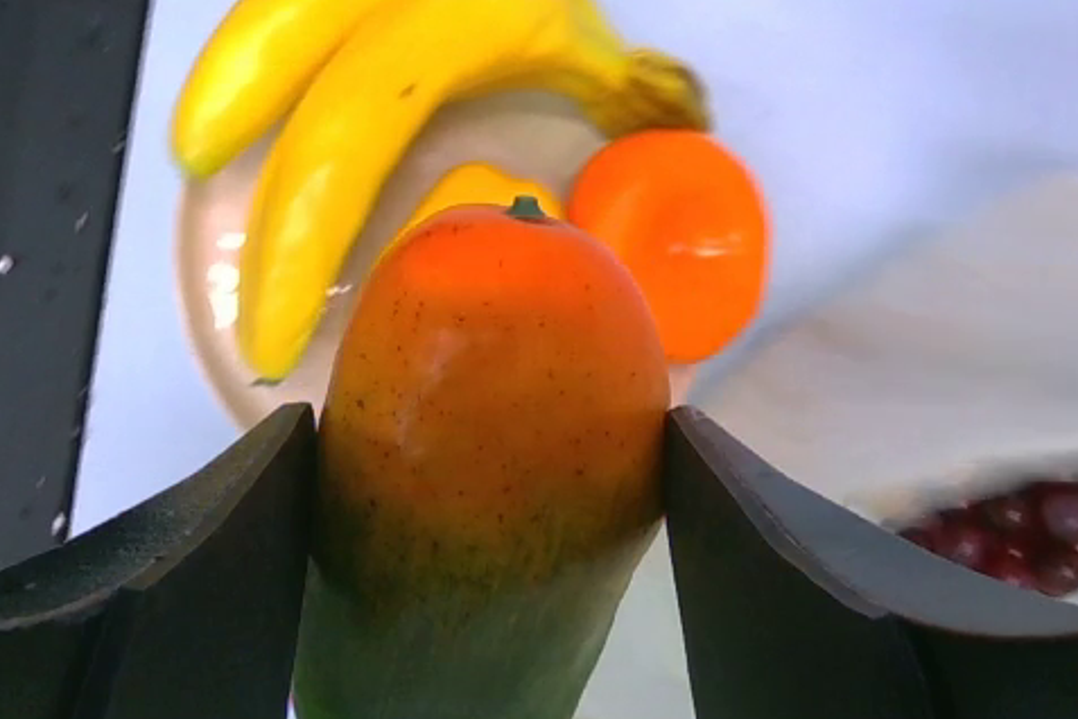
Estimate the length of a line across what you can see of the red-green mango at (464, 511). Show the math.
Real span: about 5.2 cm
Endpoints: (319, 496), (656, 532)
Span in the image = sqrt((656 - 319)^2 + (532 - 496)^2) = 339 px
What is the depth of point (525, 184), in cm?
29.7
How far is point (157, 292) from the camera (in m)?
0.316
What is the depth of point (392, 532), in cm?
12.1
